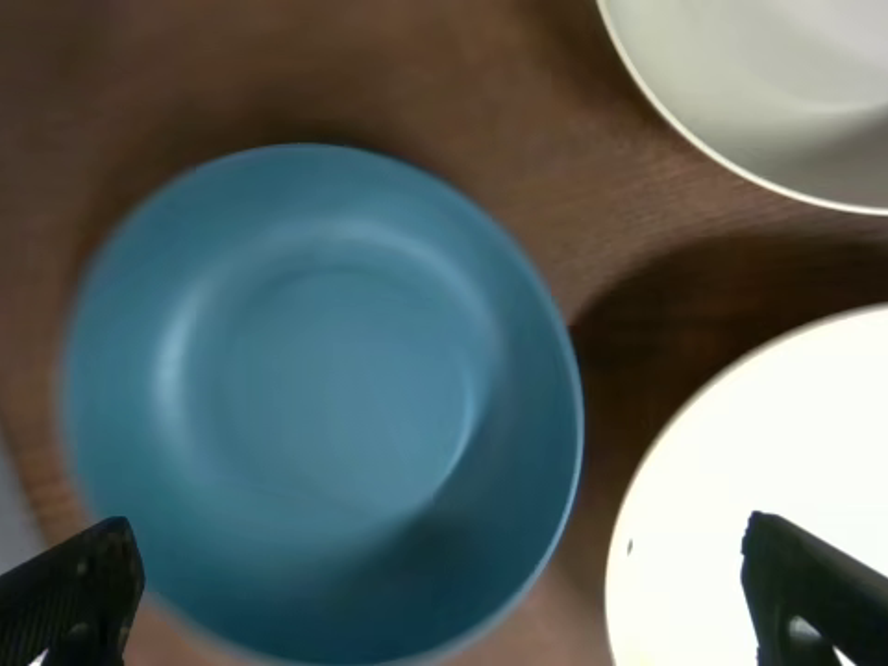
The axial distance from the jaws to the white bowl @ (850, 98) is 16.9 centimetres.
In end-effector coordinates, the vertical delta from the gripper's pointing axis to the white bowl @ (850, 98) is 5.8 centimetres up.
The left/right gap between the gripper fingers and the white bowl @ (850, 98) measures 15.7 centimetres to the right.
